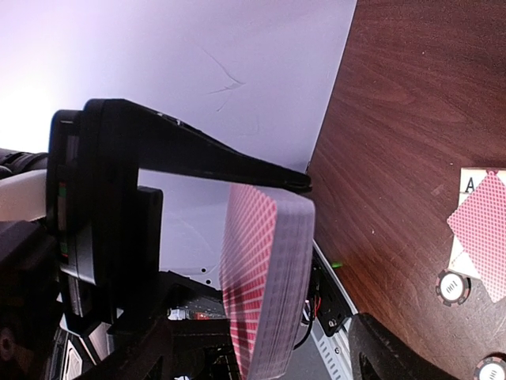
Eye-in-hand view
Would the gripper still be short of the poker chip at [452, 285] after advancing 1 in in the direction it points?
Yes
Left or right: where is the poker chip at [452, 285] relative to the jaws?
Right
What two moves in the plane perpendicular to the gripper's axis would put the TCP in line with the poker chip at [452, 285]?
Right: 7.3 in, down: 3.0 in
